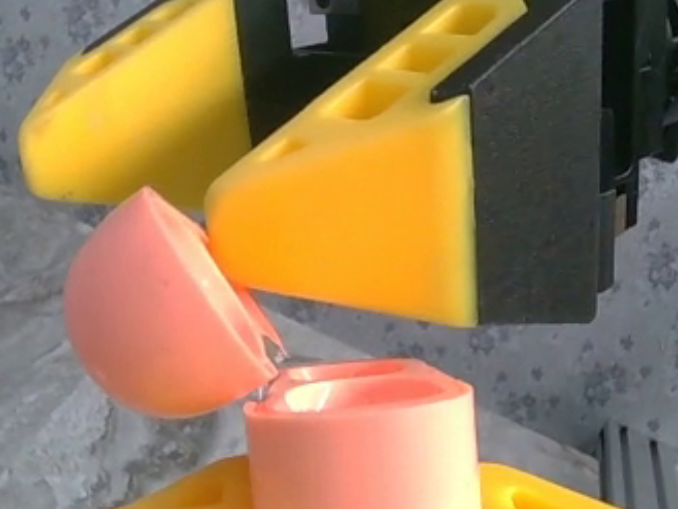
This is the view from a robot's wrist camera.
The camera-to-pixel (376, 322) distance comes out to 75 centimetres.
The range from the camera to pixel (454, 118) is 10 centimetres.
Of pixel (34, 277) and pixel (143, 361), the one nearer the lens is pixel (143, 361).
